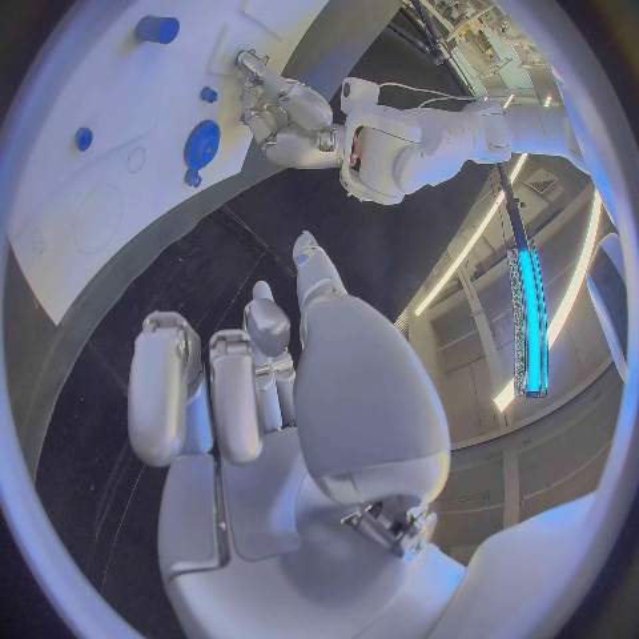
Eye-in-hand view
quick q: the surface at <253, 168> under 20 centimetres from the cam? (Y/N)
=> N.
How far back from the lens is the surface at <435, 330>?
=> 257.9 centimetres.
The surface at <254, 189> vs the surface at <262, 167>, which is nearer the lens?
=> The surface at <262, 167>.
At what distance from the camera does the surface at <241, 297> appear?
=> 84.1 centimetres.
